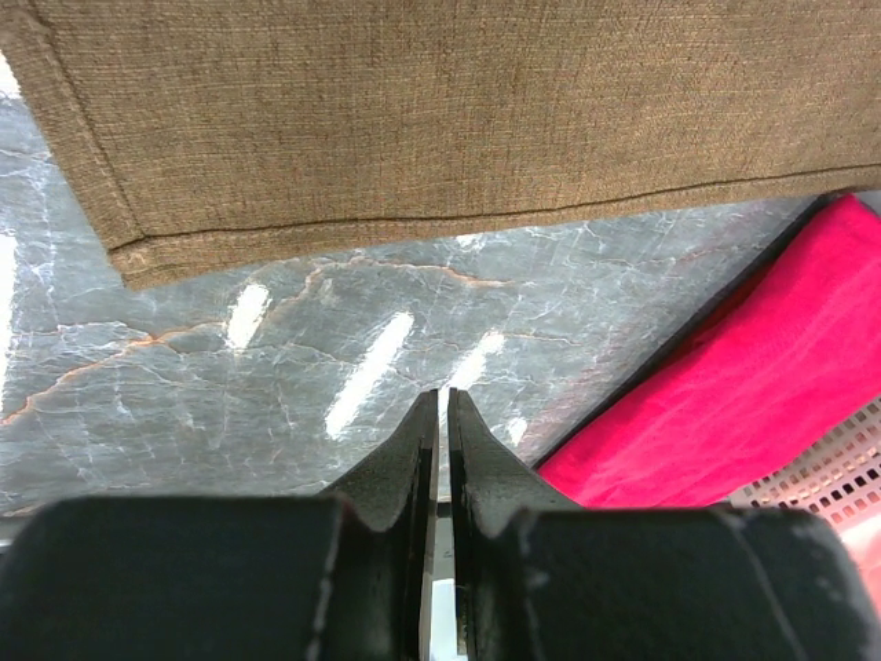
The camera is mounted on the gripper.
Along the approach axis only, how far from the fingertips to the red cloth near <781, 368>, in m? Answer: 0.097 metres
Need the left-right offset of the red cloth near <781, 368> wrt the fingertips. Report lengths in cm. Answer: 19.2 centimetres to the right
